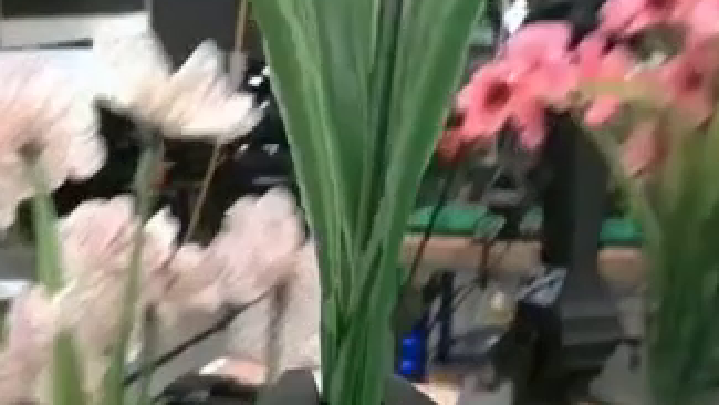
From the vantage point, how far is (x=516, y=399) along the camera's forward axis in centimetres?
65.0

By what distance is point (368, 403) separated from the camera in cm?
9.1

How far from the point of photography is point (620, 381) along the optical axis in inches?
25.14

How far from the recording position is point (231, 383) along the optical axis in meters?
0.776

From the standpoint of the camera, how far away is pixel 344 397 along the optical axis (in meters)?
0.092

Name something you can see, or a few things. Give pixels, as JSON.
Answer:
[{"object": "white flowers", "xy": [5, 167]}]

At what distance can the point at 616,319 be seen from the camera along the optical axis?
597mm

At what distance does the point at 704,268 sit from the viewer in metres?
0.311

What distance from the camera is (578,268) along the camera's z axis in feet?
1.951
